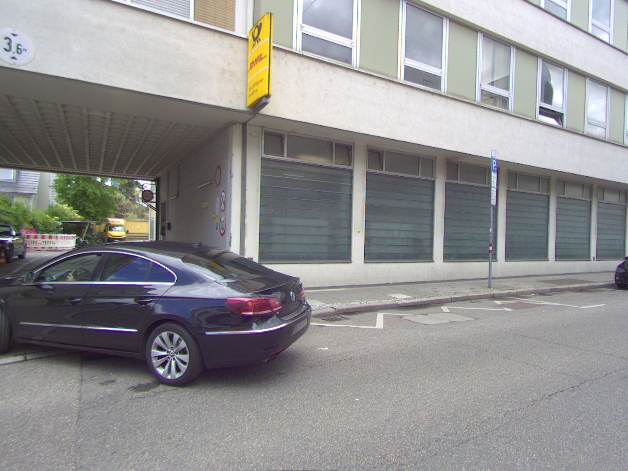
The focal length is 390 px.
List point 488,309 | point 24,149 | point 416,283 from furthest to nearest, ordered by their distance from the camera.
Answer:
1. point 24,149
2. point 416,283
3. point 488,309

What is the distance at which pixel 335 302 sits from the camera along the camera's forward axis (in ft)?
27.2

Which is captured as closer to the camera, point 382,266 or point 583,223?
point 382,266

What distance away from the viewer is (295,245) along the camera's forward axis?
10693 millimetres

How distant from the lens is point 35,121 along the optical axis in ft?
33.4

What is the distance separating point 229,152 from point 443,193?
25.3 feet

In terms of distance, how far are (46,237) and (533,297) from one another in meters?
28.0

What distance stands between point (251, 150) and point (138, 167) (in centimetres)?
1037

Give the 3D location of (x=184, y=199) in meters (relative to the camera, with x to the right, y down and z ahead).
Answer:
(-4.73, -1.24, 14.03)

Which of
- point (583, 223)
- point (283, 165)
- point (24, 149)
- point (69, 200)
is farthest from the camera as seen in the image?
point (69, 200)

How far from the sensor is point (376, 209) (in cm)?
1199

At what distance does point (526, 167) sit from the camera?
15.3 metres

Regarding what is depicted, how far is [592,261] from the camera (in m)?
18.5

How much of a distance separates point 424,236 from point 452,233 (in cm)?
143

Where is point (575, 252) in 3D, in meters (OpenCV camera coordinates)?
(11.90, 0.77, 17.82)

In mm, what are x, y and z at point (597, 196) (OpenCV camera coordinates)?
(13513, -1777, 18683)

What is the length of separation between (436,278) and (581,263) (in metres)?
9.95

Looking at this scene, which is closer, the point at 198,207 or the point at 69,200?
the point at 198,207

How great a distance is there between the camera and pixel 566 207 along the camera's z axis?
17236 millimetres

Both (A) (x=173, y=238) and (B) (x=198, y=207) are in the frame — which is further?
(A) (x=173, y=238)

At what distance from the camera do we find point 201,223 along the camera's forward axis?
1189cm

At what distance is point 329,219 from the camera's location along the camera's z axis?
11.1 metres

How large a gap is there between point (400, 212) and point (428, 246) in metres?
1.68
